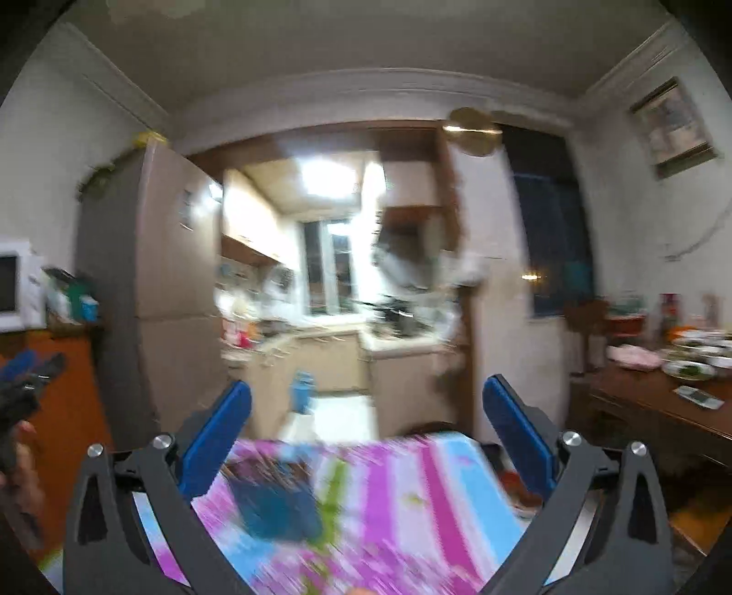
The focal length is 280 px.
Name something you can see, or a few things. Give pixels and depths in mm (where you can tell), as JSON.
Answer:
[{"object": "dark wooden table", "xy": [664, 403]}, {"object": "cloth", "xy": [412, 504], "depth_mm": 420}]

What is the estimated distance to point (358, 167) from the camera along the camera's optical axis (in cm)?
247.2

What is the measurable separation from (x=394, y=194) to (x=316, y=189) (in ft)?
4.977

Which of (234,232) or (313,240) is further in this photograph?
(313,240)

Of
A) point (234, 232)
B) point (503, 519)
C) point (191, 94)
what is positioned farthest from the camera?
point (234, 232)

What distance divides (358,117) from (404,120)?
272 millimetres

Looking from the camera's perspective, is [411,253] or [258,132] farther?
[411,253]

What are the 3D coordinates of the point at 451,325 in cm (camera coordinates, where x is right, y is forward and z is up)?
(46.7, 152.0, -12.6)

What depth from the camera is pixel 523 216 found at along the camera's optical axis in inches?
59.96

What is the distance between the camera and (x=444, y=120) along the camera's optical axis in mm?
1423

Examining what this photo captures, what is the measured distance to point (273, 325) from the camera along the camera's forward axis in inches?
118.24

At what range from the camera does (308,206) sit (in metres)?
3.416

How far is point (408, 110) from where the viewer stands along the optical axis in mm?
1426

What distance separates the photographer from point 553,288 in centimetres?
155.3

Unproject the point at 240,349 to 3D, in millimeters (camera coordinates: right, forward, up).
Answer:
(-1010, 2053, -372)

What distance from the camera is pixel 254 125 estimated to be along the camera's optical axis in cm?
138.7

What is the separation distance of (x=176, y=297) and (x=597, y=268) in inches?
102.87

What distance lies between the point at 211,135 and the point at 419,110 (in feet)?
4.394
